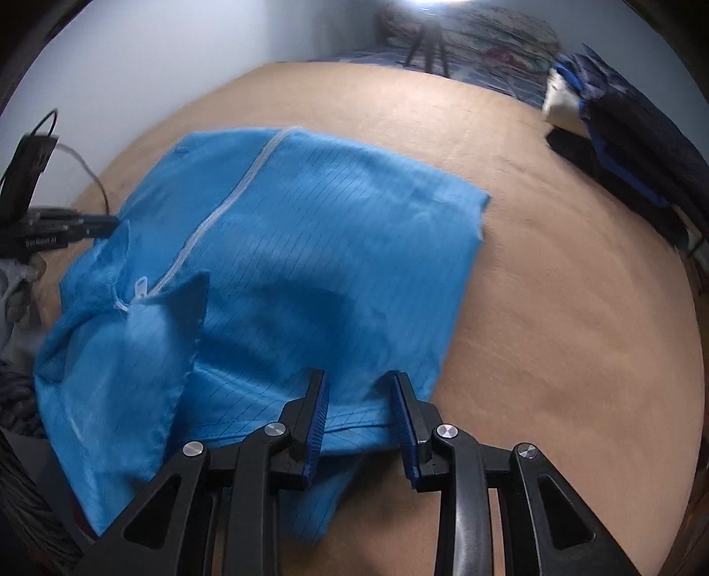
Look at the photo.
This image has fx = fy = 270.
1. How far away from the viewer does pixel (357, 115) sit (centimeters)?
29.4 cm.
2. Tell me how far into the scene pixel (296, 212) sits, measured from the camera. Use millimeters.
161 mm.
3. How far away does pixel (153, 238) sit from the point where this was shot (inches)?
6.8 in.
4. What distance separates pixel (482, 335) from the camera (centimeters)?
14.1 cm.
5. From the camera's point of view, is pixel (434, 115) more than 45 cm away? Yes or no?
No.
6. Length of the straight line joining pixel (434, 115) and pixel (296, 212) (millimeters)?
284 mm.
